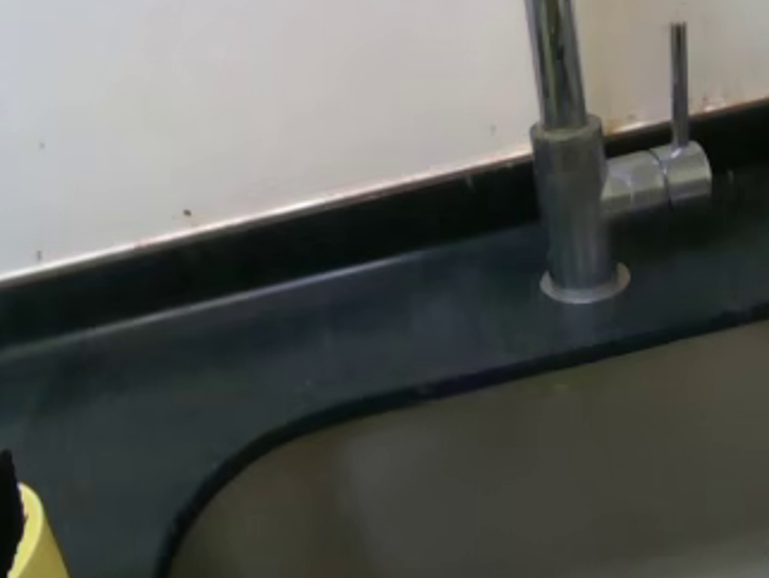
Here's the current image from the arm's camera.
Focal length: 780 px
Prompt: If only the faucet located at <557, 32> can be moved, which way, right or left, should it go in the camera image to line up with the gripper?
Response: Left

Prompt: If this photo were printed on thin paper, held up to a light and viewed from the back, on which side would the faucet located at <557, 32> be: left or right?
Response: Left

